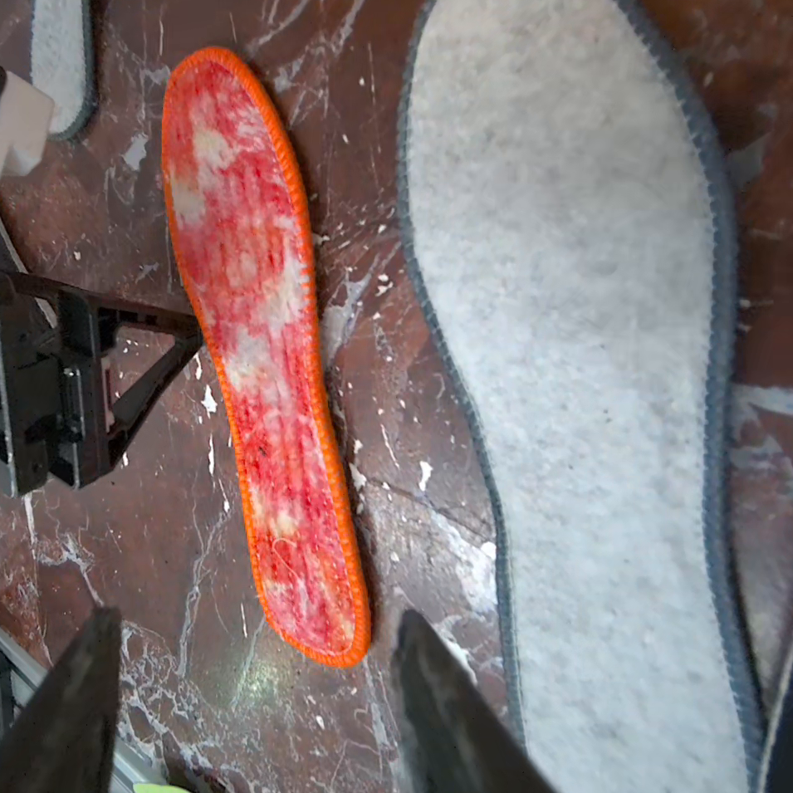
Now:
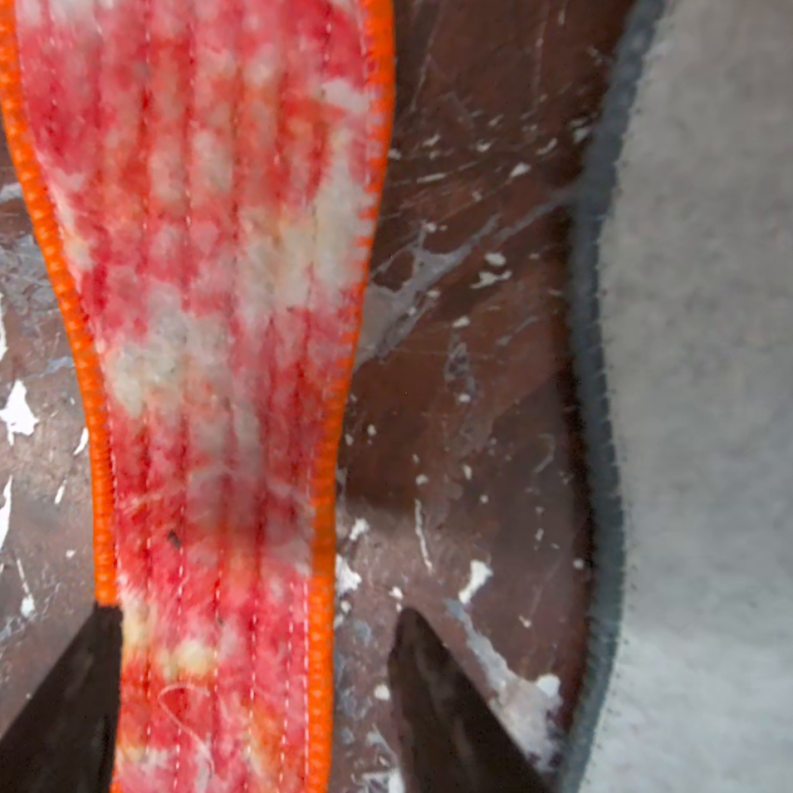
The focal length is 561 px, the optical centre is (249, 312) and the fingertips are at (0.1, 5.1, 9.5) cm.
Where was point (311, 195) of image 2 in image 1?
[282, 269]
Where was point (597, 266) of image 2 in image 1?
[419, 269]
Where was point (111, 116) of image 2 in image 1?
[210, 256]
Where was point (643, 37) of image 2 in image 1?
[402, 151]
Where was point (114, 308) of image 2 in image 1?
[224, 340]
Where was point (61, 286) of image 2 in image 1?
[207, 333]
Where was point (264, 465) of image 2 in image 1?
[293, 407]
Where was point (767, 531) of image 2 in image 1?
[559, 412]
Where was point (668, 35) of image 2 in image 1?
[412, 145]
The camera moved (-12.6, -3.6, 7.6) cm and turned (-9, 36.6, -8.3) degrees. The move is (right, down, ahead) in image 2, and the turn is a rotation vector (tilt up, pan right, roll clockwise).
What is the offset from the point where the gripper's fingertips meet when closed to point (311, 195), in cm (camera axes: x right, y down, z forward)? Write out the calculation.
In image 1: (282, 269)
Lens distortion: small
Corrected for the turn = (282, 269) rotated by (9, -36.6, 8.3) degrees = (-107, 134)
Shift in x = -107 - 311 = -418 px
Pixels from centre = -107 - 249 = -356 px
Depth = (focal length * move right - pixels from centre * move ahead) / shift = (561 * (-12.6) - (-356) * 7.6) / (-418) = (-7068.6 - (-2705.6)) / (-418) = -4363 / (-418) = 10.4 cm
Right of the camera ~ 1.2 cm
Down from the camera ~ -2.0 cm
Offset = (right, down, depth) - fingertips = (1.2, -2.0, 10.4) - (0.1, 5.1, 9.5) = (1.1, -7.1, 0.9) cm
Would the fingertips close on that exact spot? no
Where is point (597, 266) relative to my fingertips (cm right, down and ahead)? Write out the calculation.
In image 1: (419, 269)
Lens distortion: small
Corrected for the turn = (419, 269) rotated by (9, -36.6, 8.3) degrees = (60, 173)
Shift in x = 60 - 597 = -537 px
Pixels from centre = 60 - 249 = -189 px
Depth = (focal length * move right - pixels from centre * move ahead) / shift = (561 * (-12.6) - (-189) * 7.6) / (-537) = (-7068.6 - (-1436.4)) / (-537) = -5632.2 / (-537) = 10.5 cm
Right of the camera = (x - centre x) * depth / focal length = (597 - 249) * 10.5 / 561 = 6.5 cm
Down from the camera = (y - centre y) * depth / focal length = (266 - 312) * 10.5 / 561 = -0.9 cm
Offset = (right, down, depth) - fingertips = (6.5, -0.9, 10.5) - (0.1, 5.1, 9.5) = (6.4, -6.0, 1.0) cm
Would the fingertips close on that exact spot? no
